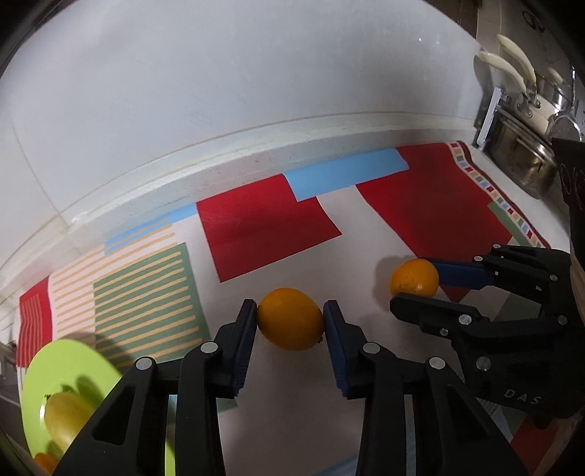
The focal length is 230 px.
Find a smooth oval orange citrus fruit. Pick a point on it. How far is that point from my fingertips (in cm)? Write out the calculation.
Where the fingertips would meet: at (289, 307), depth ≈ 13.1 cm
Smooth oval orange citrus fruit: at (289, 319), depth ≈ 10.8 cm
Forward = object depth - fingertip depth = 10.8 - 13.1 = -2.3 cm
Right of the fingertips ≈ 0.0 cm
Down from the fingertips ≈ 0.0 cm
Distance = √(forward² + right² + down²) = √((-2.3)² + 0.0² + 0.0²) = 2.3 cm
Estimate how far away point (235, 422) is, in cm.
10.0
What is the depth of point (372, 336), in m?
0.13
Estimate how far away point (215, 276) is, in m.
0.16
